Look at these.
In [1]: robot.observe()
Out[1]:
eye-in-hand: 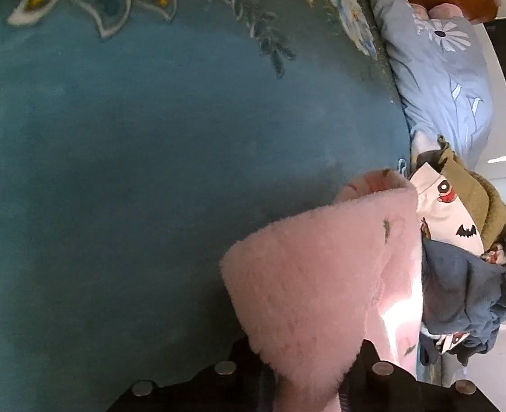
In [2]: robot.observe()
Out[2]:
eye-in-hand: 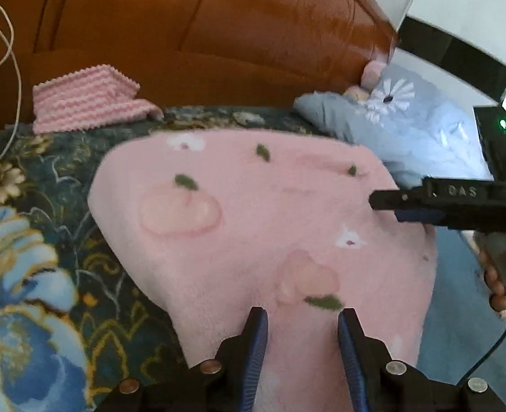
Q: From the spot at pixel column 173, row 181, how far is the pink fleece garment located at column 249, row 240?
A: About 0.06 meters.
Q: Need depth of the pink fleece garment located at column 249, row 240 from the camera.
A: About 0.15 meters.
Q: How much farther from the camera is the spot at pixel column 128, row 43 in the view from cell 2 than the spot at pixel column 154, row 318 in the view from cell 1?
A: 0.29 meters.
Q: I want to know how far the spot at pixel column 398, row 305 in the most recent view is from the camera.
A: About 0.14 meters.
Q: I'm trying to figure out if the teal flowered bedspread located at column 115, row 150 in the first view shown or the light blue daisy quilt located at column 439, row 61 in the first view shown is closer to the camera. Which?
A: The teal flowered bedspread.
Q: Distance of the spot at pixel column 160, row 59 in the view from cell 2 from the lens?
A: About 0.45 meters.
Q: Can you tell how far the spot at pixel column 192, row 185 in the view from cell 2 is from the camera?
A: About 0.17 meters.
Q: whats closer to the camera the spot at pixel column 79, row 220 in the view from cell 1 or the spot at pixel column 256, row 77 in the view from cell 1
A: The spot at pixel column 79, row 220 in the view from cell 1.
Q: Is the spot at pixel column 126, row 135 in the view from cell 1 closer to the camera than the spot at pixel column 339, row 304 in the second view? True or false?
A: True.
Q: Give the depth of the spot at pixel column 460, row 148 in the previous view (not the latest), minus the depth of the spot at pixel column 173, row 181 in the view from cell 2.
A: 0.56 meters.
